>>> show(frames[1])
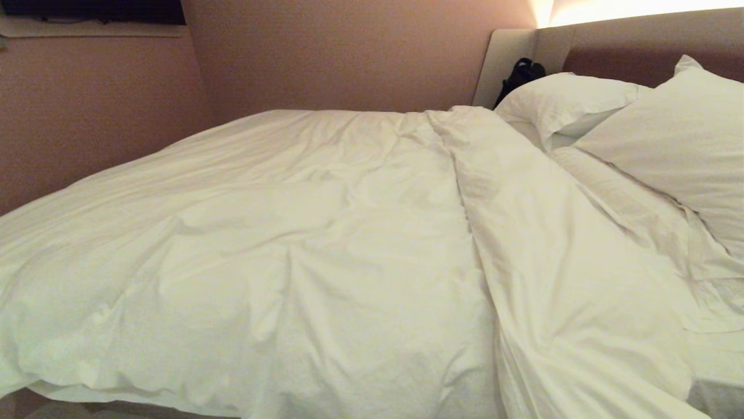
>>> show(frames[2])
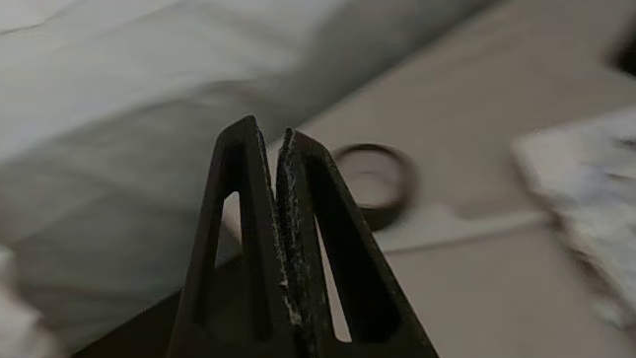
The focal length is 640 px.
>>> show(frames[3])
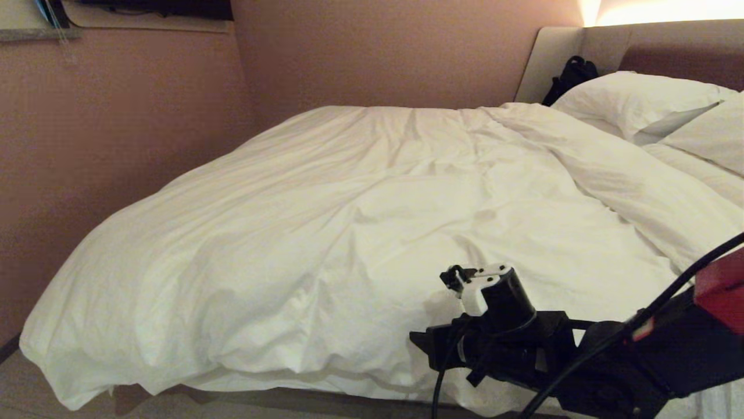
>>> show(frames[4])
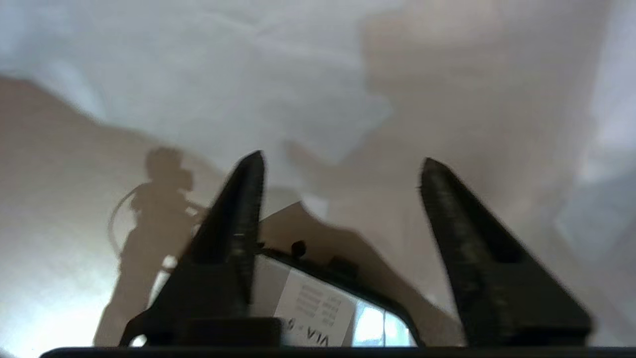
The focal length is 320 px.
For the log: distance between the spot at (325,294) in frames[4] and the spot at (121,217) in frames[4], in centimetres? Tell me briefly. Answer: I'd say 65.5 cm.
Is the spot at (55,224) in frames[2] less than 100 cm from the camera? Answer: yep
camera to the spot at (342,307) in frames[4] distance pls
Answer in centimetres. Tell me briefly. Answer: It's about 44.9 cm away.
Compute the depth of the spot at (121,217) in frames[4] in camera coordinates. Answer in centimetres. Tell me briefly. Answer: It's 83.8 cm away.
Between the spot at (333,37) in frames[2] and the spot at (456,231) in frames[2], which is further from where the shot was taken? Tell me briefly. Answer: It's the spot at (333,37) in frames[2].
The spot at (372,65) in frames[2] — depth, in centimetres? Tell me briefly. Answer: Around 51.0 cm.
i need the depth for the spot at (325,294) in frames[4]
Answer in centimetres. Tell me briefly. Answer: It's about 45.2 cm away.
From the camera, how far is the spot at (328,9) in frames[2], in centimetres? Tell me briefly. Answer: Somewhere near 46.2 cm.
